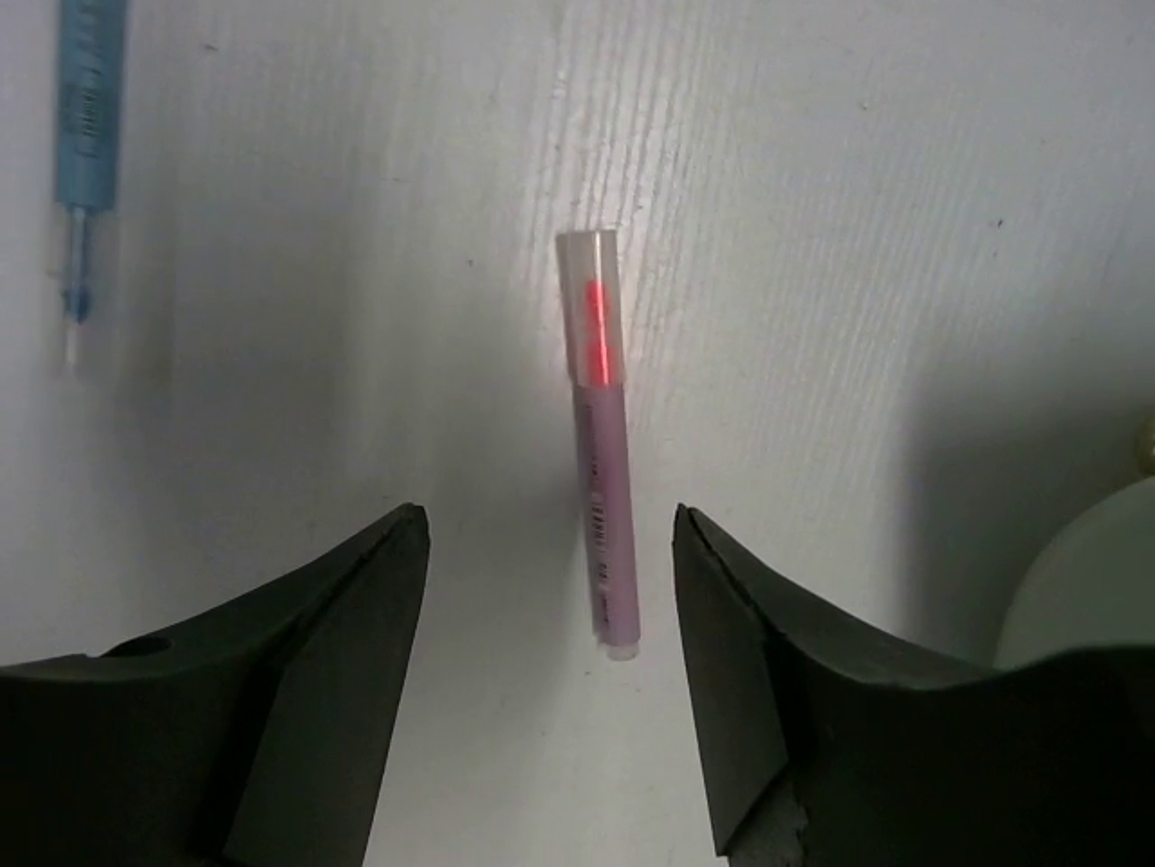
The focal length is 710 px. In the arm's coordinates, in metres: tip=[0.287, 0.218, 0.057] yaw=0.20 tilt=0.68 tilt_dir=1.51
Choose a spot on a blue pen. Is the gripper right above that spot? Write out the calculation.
Blue pen: pixel (85, 152)
Spot straight below the gripper: (521, 467)
Error right in the image: about -0.096 m
Error up in the image: about 0.077 m
Image right, in the arm's axes = (cos(yaw), sin(yaw)) = (cos(0.20), sin(0.20)) = (0.980, 0.199)
Image up, in the arm's axes = (-sin(yaw), cos(yaw)) = (-0.199, 0.980)
Move = error right * image right + error up * image up = -0.096 * (0.980, 0.199) + 0.077 * (-0.199, 0.980) = (-0.109, 0.056) m
Goal = tip + move = (0.287, 0.218) + (-0.109, 0.056) = (0.178, 0.274) m
Distance to move = sqrt((-0.109)^2 + 0.056^2) = 0.123 m
Lined up (within 0.02 m)? 0.123 >= 0.02, so no
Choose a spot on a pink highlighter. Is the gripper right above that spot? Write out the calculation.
Pink highlighter: pixel (587, 253)
Spot straight below the gripper: (521, 467)
Error right in the image: about 0.016 m
Error up in the image: about 0.056 m
Image right, in the arm's axes = (cos(yaw), sin(yaw)) = (cos(0.20), sin(0.20)) = (0.980, 0.199)
Image up, in the arm's axes = (-sin(yaw), cos(yaw)) = (-0.199, 0.980)
Move = error right * image right + error up * image up = 0.016 * (0.980, 0.199) + 0.056 * (-0.199, 0.980) = (0.005, 0.058) m
Goal = tip + move = (0.287, 0.218) + (0.005, 0.058) = (0.292, 0.276) m
Distance to move = sqrt(0.005^2 + 0.058^2) = 0.058 m
Lined up (within 0.02 m)? 0.058 >= 0.02, so no
